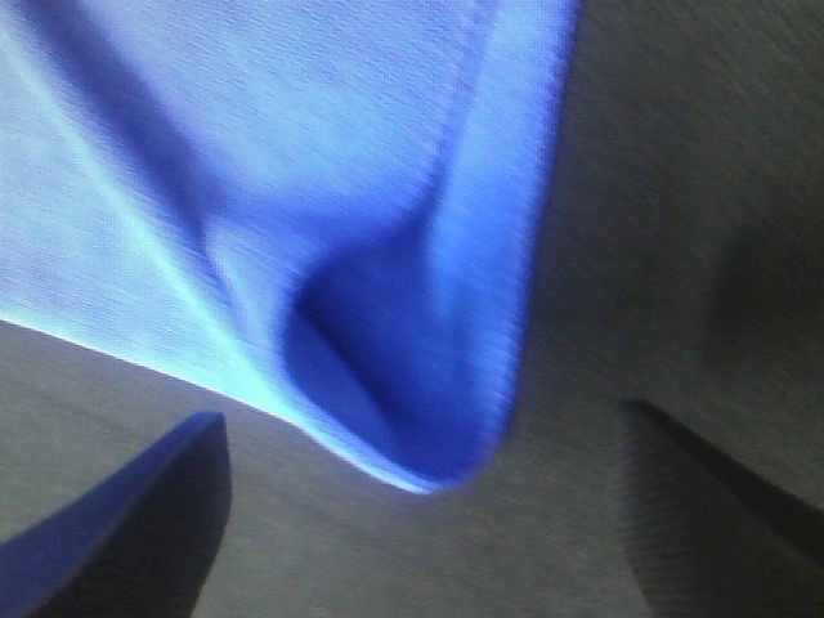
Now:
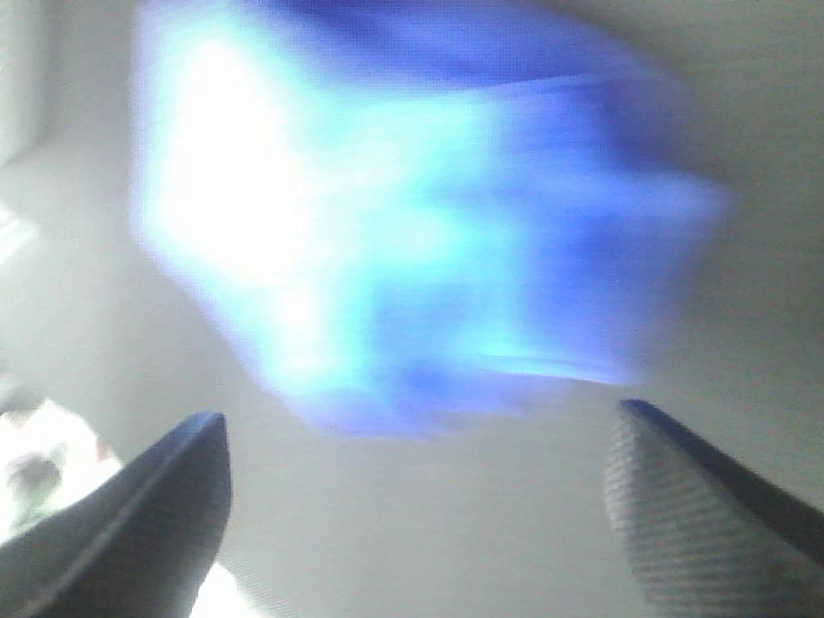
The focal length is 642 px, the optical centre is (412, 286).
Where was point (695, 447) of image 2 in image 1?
on the gripper
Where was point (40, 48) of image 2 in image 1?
out of view
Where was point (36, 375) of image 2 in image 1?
out of view
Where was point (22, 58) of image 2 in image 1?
out of view
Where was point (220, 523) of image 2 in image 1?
on the gripper
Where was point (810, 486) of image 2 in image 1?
[413, 577]
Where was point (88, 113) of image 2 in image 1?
out of view
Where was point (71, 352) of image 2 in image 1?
out of view
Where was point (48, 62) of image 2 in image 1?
out of view
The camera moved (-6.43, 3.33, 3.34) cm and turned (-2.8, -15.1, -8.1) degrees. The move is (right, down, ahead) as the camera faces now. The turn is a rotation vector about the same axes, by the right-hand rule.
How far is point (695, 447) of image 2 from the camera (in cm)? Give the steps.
In image 1: it moves with the camera, so can't triangulate
Depth: about 9.8 cm
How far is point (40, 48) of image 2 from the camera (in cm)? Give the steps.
In image 1: out of view, so can't triangulate
Depth: about 45.8 cm
